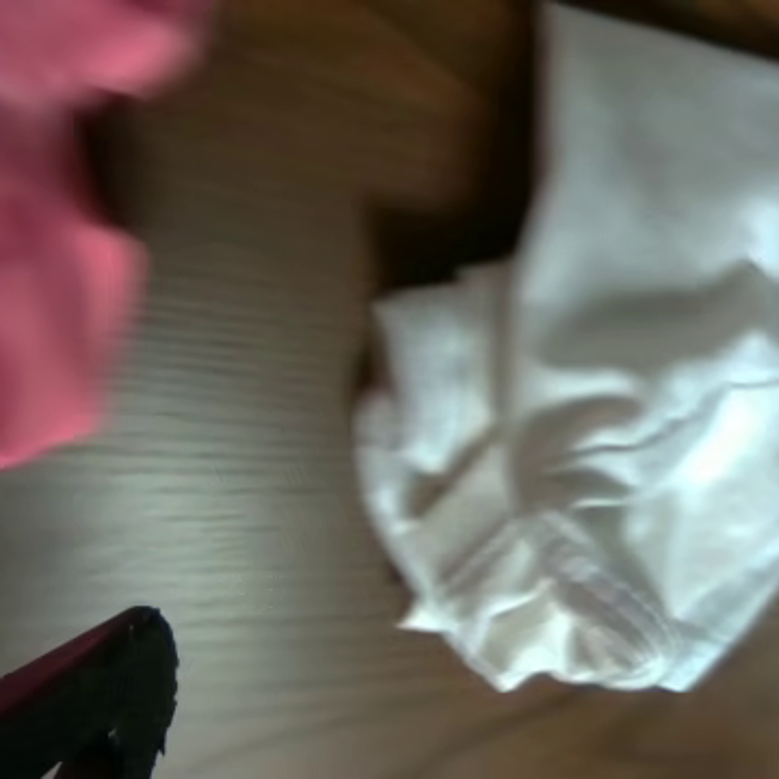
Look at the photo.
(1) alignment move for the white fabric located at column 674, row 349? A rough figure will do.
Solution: Right: 0.04 m / up: 0.01 m
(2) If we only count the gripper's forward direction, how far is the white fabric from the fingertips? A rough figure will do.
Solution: About 0.08 m
